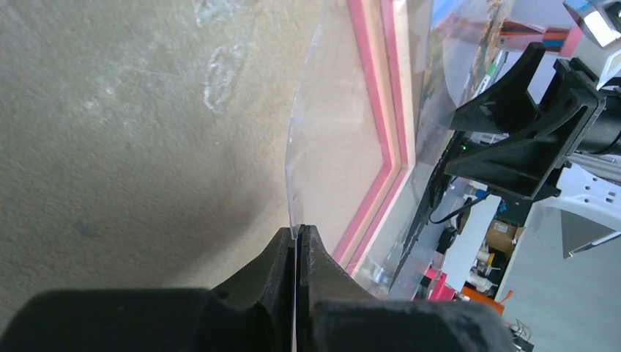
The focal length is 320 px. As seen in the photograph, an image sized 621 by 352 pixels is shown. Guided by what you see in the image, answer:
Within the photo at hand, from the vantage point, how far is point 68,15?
2.67 inches

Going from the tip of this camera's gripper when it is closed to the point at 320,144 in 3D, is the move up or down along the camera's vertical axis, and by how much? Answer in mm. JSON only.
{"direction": "up", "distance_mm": 44}

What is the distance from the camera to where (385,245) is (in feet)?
1.26

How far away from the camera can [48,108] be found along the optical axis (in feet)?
0.23

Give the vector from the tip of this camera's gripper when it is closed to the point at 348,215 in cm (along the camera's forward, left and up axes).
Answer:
(10.4, -3.5, -0.4)

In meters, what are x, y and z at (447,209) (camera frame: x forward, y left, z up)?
(0.698, -0.295, -0.067)

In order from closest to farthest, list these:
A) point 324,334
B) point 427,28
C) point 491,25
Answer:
point 324,334 → point 427,28 → point 491,25

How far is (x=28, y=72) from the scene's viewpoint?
6.6 centimetres

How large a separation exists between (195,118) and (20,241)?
56 millimetres

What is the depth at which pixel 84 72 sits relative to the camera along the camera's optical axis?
7.4cm

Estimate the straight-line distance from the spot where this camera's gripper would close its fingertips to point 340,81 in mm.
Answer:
83

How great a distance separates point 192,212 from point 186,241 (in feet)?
0.04

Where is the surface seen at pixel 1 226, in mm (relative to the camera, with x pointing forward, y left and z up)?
(72, 73, -11)

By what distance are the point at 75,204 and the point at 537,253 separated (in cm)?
331.3

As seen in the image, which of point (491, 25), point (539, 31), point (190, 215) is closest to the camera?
point (190, 215)

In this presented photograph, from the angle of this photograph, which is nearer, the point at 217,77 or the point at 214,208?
the point at 217,77

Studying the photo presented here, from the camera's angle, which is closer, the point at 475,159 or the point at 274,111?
the point at 274,111

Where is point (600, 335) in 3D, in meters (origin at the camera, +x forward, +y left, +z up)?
(2.419, -2.212, -1.209)

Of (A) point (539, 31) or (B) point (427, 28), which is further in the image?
(A) point (539, 31)

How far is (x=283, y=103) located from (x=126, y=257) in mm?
83

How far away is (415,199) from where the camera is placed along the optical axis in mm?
433

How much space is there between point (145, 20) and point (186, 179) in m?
0.05

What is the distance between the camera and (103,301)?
3.2 centimetres

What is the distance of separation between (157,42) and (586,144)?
349mm

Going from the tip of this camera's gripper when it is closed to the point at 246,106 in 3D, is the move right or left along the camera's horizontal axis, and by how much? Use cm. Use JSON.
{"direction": "left", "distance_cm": 1.9}

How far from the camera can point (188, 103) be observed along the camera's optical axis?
100mm

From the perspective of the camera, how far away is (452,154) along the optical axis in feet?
1.72
